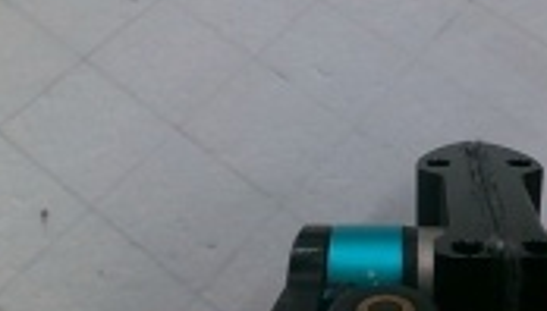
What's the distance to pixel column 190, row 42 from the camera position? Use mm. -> 134 mm.
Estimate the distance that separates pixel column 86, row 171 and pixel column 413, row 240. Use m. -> 0.065 m.
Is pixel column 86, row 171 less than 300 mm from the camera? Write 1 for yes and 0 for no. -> 1
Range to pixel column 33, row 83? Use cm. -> 13.2 cm.
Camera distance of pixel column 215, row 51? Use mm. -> 133 mm.
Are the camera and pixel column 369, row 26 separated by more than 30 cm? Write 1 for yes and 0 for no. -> 0
